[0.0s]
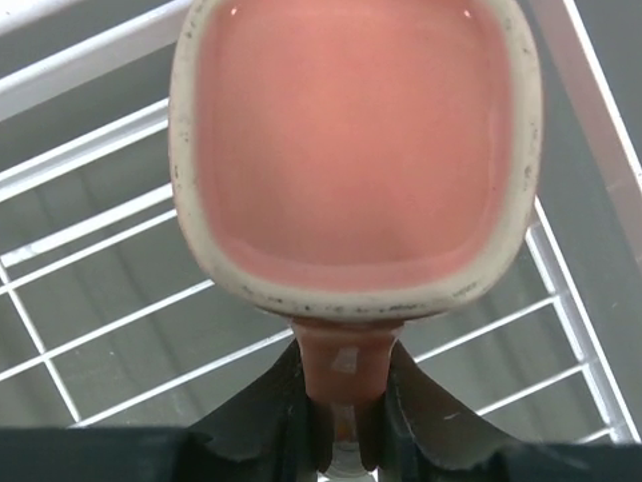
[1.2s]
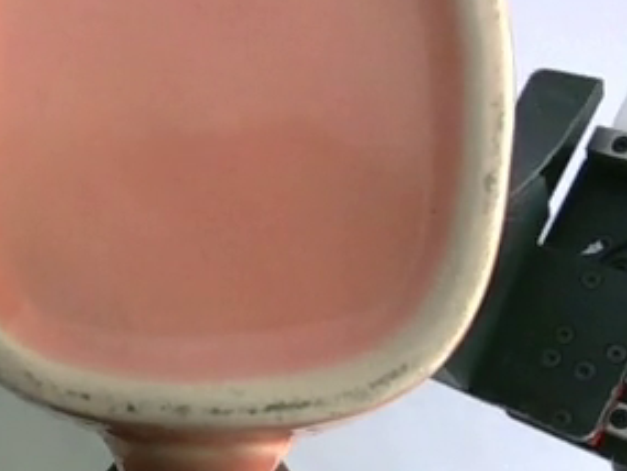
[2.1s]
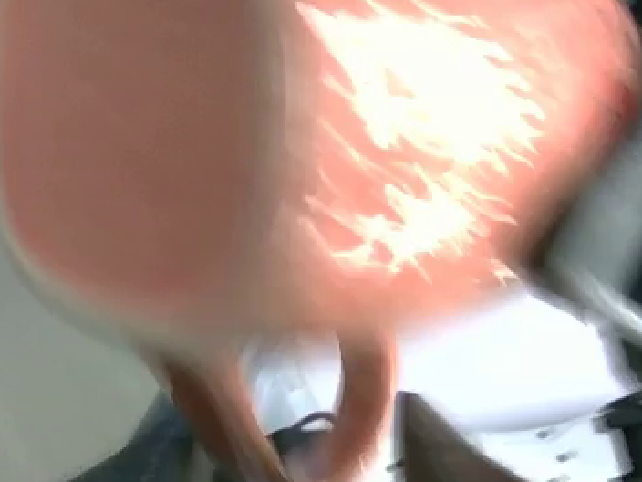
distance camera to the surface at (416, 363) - 831 mm.
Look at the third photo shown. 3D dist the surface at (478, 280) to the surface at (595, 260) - 40 mm.
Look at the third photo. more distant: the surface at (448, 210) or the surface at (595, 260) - The surface at (595, 260).
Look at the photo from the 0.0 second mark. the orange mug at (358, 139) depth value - 79 mm.
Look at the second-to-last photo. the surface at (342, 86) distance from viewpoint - 73 mm.
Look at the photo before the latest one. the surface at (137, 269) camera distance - 69 mm.
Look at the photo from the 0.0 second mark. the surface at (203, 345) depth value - 220 mm.
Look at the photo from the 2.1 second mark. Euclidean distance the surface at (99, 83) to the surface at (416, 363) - 775 mm.
